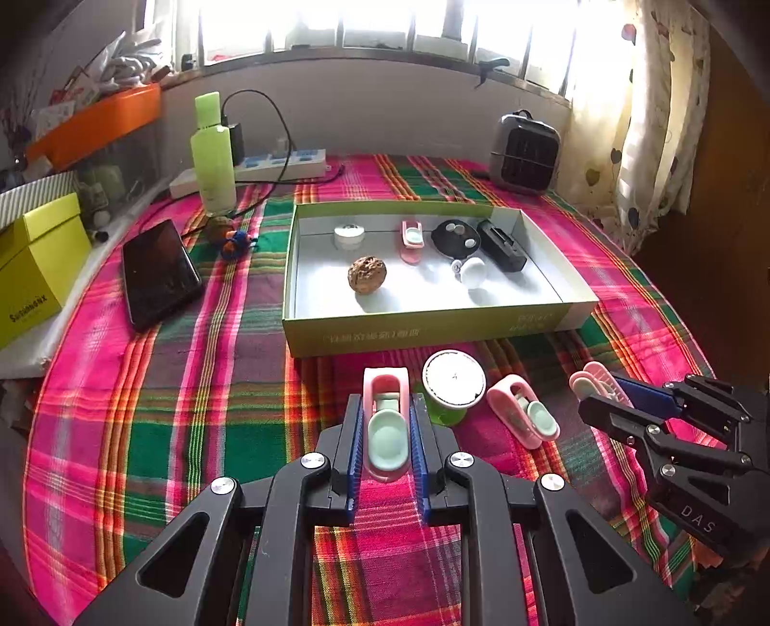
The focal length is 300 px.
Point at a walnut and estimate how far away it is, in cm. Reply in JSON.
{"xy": [367, 275], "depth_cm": 20.9}
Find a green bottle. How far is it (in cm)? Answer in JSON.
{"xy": [214, 154], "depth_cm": 25.2}
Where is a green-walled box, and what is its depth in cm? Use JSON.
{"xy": [433, 332], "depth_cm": 18.6}
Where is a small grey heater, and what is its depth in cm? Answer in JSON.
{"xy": [525, 154], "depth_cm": 37.5}
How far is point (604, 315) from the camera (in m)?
0.241
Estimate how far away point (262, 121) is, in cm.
44.4
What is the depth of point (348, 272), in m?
0.219
